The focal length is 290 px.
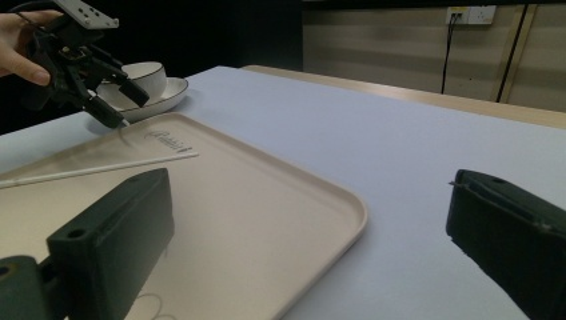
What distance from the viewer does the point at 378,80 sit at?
159.6cm

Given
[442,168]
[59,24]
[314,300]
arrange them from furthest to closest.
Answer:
[59,24] > [442,168] > [314,300]

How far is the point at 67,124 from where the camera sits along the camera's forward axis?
1.660 feet

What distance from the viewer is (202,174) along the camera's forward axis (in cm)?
32.0

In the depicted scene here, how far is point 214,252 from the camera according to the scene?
22.6cm

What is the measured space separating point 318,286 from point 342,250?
0.097 ft

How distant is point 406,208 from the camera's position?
24.6cm

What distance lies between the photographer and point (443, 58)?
134.9cm

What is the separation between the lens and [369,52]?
1.560 m

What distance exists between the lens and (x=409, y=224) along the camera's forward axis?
0.230 m

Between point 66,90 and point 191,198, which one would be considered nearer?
point 191,198

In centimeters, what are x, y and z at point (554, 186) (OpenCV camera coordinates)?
(23.3, 2.3, 24.7)

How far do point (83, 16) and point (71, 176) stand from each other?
0.186m

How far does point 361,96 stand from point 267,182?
0.832ft

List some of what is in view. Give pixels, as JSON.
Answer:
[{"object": "bowl", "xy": [143, 74]}]

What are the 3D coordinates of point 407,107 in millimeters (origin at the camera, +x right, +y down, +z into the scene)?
(178, -74, 410)

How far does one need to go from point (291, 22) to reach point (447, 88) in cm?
81.8

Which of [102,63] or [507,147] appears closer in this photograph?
[507,147]
